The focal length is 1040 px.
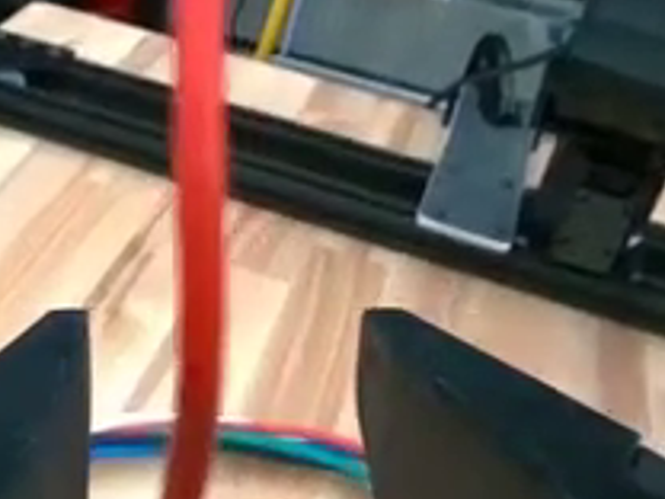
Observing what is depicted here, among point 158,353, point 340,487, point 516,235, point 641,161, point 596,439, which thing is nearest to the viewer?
point 596,439

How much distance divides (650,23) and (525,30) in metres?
2.913

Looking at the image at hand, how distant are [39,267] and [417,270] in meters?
0.205

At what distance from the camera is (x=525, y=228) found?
60.1cm

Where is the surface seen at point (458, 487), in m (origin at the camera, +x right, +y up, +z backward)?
(0.009, -0.018, -0.083)

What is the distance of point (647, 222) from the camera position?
1.905 feet

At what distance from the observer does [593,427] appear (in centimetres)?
8.2

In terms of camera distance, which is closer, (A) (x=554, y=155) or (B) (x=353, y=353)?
(B) (x=353, y=353)

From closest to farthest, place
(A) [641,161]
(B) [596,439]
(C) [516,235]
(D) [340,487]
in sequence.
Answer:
(B) [596,439] → (D) [340,487] → (A) [641,161] → (C) [516,235]

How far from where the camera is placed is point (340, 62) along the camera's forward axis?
2881 millimetres

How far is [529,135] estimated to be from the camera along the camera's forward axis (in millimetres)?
697

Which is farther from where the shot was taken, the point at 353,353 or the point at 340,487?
the point at 353,353

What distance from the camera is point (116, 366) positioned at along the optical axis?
0.467 m

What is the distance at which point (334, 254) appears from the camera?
58.0cm

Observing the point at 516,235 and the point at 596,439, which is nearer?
the point at 596,439

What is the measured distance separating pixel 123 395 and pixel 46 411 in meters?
0.387

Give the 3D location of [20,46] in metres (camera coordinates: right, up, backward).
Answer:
(-0.204, 0.133, -0.652)

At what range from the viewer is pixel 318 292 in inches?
21.64

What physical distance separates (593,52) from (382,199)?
5.90 inches

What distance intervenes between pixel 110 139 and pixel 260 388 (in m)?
0.205

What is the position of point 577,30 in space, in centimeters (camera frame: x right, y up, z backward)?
(11.1, 10.3, -51.4)

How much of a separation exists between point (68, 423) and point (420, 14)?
329.5cm

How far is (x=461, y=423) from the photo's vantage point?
8.1cm
